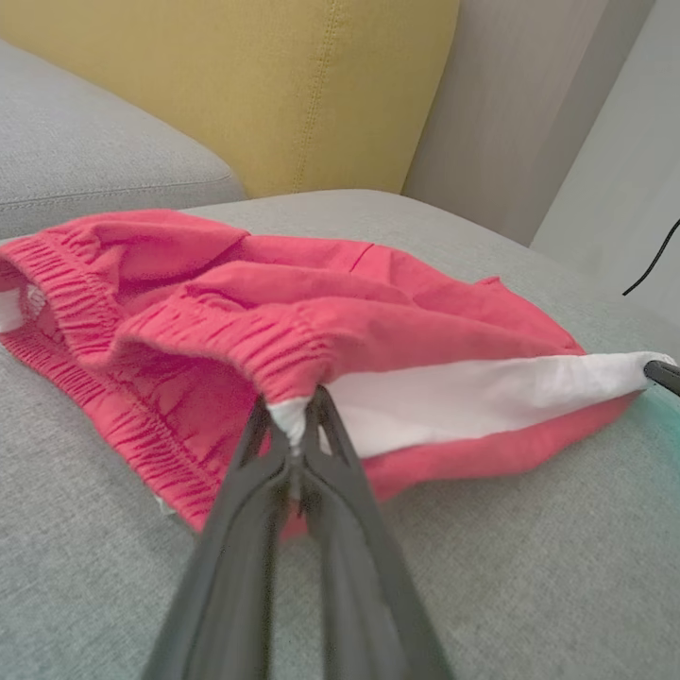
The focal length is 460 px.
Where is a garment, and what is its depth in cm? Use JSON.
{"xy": [176, 314], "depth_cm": 12.0}
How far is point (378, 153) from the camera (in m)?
0.700
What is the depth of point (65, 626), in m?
0.121
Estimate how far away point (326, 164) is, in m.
0.641
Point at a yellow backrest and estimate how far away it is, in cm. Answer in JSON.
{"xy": [294, 81], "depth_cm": 57.3}
